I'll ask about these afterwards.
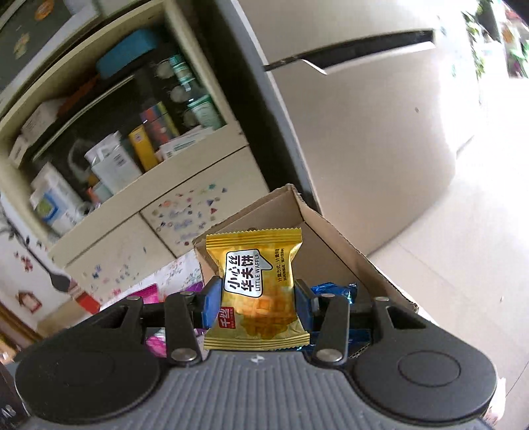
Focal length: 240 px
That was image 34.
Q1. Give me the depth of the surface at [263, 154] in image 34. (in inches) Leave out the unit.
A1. 23.5

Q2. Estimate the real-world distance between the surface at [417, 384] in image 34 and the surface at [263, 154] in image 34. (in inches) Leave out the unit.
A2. 23.6

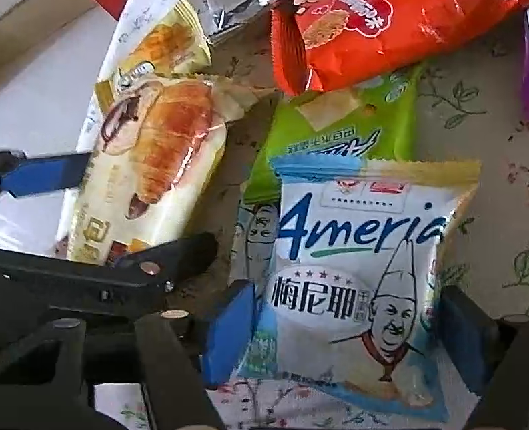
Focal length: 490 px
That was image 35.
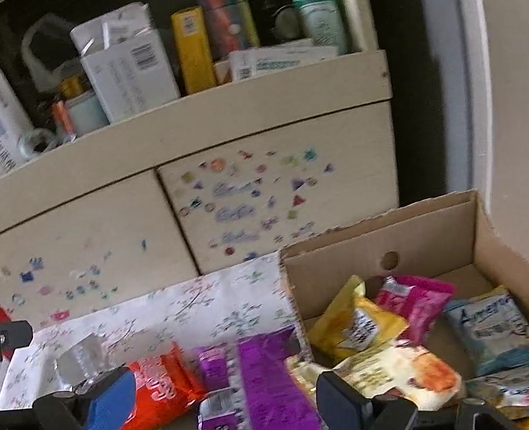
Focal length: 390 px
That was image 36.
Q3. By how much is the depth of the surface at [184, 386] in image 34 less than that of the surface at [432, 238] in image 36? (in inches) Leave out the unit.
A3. 11.4

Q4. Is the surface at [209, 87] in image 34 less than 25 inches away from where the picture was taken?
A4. Yes

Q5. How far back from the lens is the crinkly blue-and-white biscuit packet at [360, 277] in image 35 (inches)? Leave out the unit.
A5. 5.1

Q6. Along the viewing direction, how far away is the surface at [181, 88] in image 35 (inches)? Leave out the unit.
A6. 8.1

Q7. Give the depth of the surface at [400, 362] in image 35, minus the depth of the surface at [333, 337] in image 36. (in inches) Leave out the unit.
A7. -6.6

